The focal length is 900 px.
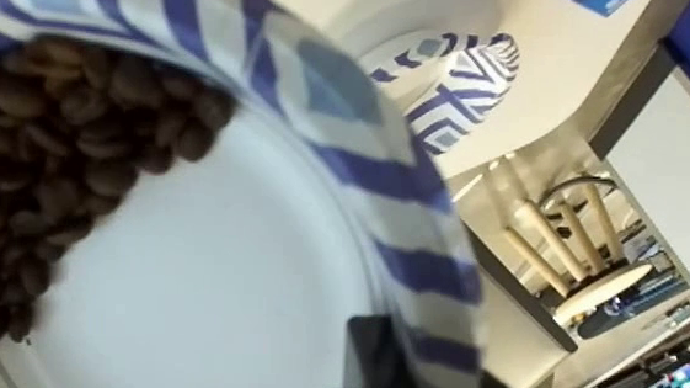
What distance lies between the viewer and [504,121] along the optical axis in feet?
2.369

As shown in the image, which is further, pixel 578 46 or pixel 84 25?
pixel 578 46

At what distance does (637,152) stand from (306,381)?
9.958 feet

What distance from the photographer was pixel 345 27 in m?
0.498

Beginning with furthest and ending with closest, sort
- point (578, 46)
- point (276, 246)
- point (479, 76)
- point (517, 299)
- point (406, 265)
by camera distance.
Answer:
1. point (517, 299)
2. point (578, 46)
3. point (479, 76)
4. point (276, 246)
5. point (406, 265)

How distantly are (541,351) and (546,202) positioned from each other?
2.056m

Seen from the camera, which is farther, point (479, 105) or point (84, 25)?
point (479, 105)

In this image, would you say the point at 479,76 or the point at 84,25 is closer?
the point at 84,25

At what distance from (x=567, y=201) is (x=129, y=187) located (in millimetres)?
3786

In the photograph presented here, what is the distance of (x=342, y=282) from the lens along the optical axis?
179mm

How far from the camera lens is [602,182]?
3.744m

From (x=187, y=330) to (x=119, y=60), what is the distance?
0.065m

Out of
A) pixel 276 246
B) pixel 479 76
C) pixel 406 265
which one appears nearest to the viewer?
pixel 406 265

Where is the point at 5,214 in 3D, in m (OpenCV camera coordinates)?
(-0.072, 0.004, 0.186)

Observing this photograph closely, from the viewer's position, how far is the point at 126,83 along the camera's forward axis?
0.163 m

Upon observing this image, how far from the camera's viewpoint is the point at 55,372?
0.677ft

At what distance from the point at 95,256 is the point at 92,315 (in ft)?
0.049

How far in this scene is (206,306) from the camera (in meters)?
0.195

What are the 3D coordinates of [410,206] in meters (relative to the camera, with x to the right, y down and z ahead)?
(0.009, 0.002, 0.131)

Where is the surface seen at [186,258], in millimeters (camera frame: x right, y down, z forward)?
(-34, 14, 193)

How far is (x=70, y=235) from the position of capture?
193 mm

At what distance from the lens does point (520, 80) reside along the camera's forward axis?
67.5cm

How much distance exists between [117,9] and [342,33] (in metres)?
0.373
